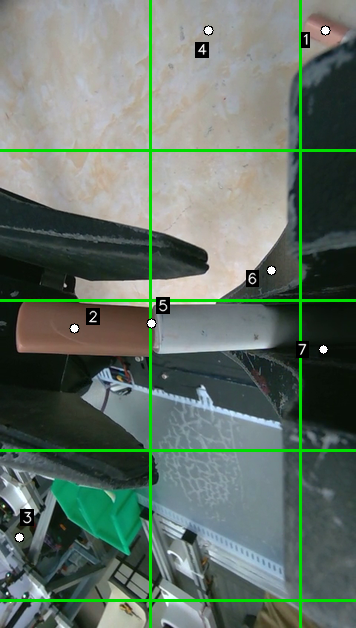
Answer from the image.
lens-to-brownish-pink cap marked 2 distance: 0.070 m
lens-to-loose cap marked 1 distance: 0.227 m
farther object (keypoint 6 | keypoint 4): keypoint 4
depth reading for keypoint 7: 0.082 m
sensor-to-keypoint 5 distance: 0.078 m
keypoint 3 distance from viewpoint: 2.733 m
